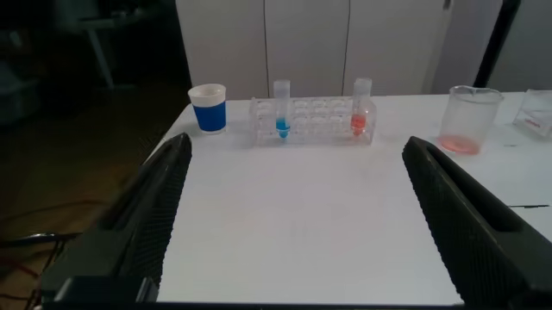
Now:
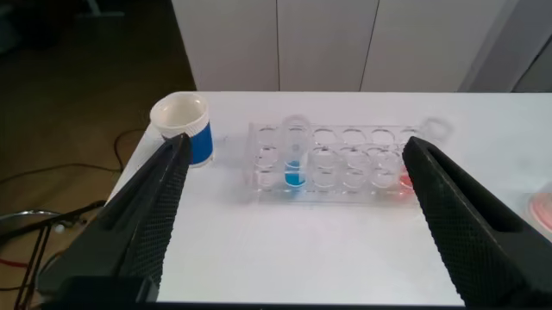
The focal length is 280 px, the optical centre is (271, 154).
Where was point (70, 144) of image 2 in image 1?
[80, 186]
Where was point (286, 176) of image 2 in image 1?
[276, 124]
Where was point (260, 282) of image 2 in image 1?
[260, 179]
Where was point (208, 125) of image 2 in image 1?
[224, 103]
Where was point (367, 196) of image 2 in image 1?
[331, 141]
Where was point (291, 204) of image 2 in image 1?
[281, 146]
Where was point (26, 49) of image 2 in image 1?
[46, 113]
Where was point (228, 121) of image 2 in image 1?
[235, 113]
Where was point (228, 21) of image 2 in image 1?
[231, 74]
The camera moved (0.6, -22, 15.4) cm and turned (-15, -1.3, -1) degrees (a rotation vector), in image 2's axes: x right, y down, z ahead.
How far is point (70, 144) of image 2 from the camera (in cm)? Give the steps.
Match in image 1: (80, 186)
Lens distortion: small
Without the rotation = (80, 186) rotated by (15, 1.3, 1) degrees = (88, 109)
Shift in y = 109 - 144 = -35 px
Pixels from centre = 109 - 154 = -45 px
Depth = (focal length * move down - pixels from centre * move ahead) / shift = (280 * (-22) - (-45) * 15.4) / (-35) = (-6160 - (-693)) / (-35) = -5467 / (-35) = 156.2 cm
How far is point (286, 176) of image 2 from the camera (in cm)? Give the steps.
Match in image 1: (276, 124)
Lens distortion: small
Without the rotation = (276, 124) rotated by (15, 1.3, 1) degrees = (284, 46)
Shift in y = 46 - 176 = -130 px
Pixels from centre = 46 - 154 = -108 px
Depth = (focal length * move down - pixels from centre * move ahead) / shift = (280 * (-22) - (-108) * 15.4) / (-130) = (-6160 - (-1663.2)) / (-130) = -4496.8 / (-130) = 34.6 cm
